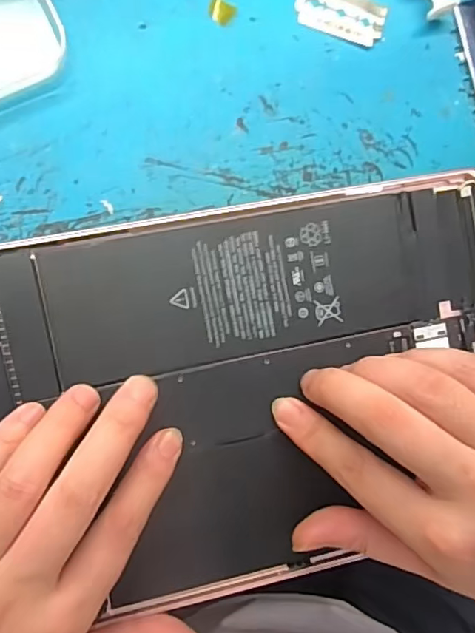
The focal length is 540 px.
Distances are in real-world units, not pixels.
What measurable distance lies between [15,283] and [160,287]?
6.2cm

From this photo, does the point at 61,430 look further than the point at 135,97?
No

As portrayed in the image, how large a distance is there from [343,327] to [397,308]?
29mm

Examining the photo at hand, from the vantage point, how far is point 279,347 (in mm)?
252

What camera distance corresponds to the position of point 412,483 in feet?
0.690

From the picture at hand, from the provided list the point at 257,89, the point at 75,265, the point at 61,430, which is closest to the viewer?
the point at 61,430

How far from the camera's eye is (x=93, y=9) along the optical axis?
24.9 centimetres

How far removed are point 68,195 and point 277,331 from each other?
112 mm

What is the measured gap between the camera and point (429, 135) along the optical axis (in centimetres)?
27.5

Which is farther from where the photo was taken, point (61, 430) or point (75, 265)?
point (75, 265)

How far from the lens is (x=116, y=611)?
23.4cm

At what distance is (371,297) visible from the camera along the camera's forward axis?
0.855 feet

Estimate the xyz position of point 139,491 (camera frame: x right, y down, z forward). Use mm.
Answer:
(-41, 74, 220)

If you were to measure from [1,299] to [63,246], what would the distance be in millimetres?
35

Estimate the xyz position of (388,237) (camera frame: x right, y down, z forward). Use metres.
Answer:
(0.072, -0.037, 0.264)

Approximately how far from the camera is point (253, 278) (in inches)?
9.89

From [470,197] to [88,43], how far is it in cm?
19.0

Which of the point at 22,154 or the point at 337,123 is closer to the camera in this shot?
the point at 22,154

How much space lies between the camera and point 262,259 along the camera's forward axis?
9.92 inches

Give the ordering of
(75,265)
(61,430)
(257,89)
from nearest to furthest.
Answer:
1. (61,430)
2. (75,265)
3. (257,89)

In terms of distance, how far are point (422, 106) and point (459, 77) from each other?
0.079ft

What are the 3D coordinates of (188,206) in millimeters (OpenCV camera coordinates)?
(-23, -50, 253)

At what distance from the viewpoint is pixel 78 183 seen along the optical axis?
245 mm
